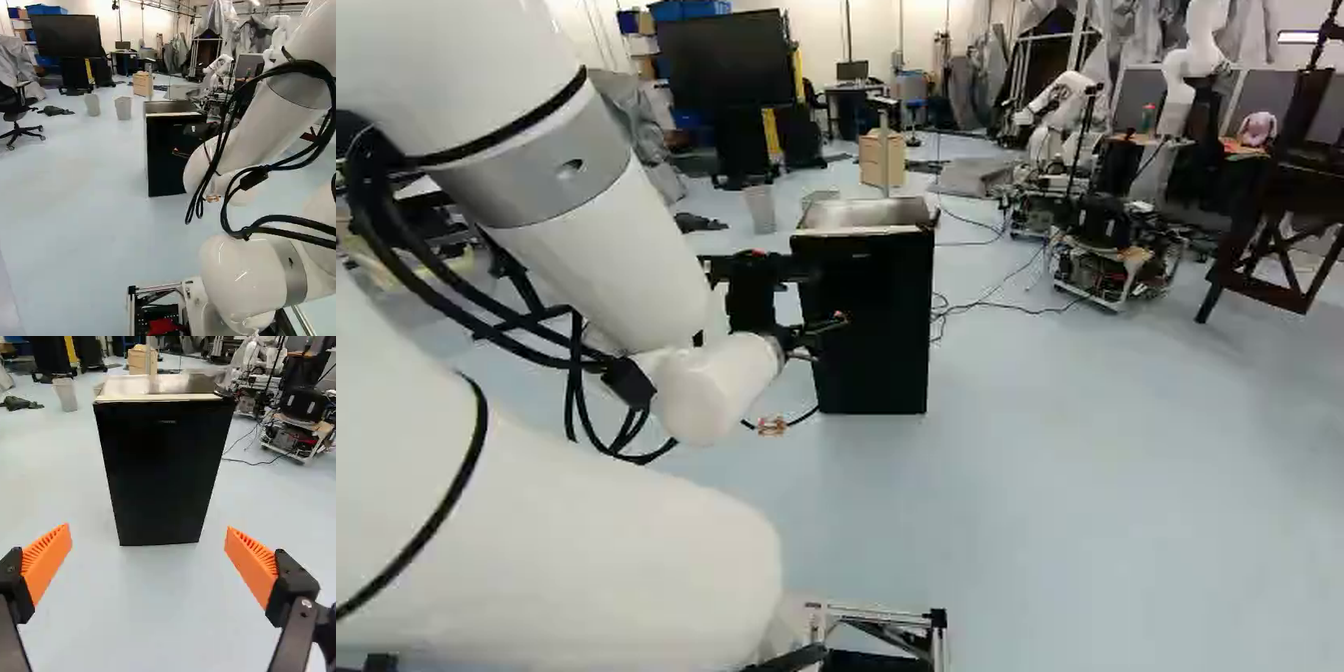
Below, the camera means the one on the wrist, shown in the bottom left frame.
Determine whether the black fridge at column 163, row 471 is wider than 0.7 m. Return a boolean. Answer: false
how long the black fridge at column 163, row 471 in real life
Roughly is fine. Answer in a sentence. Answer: The longest visible dimension of the black fridge at column 163, row 471 is 0.8 m.
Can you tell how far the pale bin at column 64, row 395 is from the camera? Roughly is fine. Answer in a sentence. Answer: The distance between the lens and the pale bin at column 64, row 395 is 2.6 m.
